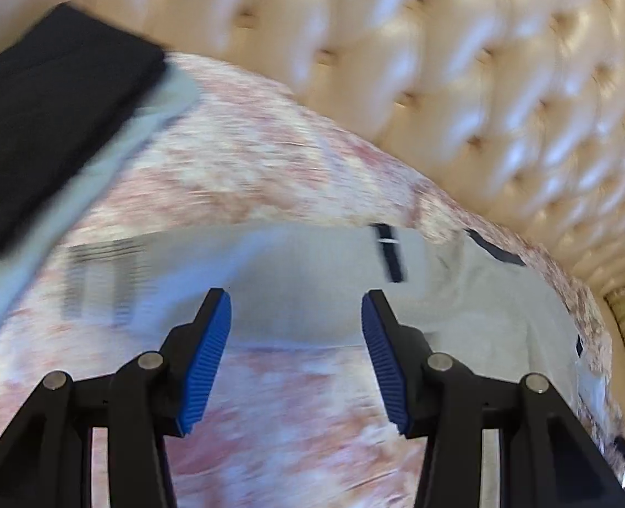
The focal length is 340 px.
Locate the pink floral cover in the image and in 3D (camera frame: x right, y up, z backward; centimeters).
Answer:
[291,420], at (-1.2, -10.5, -19.5)

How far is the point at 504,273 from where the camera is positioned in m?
0.442

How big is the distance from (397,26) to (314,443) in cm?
48.1

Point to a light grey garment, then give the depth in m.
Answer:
(319, 287), 0.259 m

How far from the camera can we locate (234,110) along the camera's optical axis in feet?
1.124

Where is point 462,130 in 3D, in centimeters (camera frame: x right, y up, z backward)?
(24.5, 19.2, -48.4)

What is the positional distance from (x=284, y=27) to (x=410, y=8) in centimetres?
18.0

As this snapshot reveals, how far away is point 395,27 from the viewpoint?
379 mm

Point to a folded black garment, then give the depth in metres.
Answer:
(11,127), 0.165 metres

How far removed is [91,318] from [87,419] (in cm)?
13.2

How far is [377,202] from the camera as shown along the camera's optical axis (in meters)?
0.385

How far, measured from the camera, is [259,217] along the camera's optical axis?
0.939ft

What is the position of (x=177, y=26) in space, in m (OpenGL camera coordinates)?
(-0.198, 0.332, -0.392)

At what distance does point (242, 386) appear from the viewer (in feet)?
0.636

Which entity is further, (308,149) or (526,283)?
(526,283)

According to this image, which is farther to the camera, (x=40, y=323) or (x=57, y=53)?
(x=57, y=53)

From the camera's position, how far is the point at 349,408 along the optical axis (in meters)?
0.219

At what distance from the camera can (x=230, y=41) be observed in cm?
41.2

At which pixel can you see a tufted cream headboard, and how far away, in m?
(429,34), 0.380 m

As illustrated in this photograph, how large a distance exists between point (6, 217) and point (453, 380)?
0.799 ft

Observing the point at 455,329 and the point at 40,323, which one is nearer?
the point at 40,323
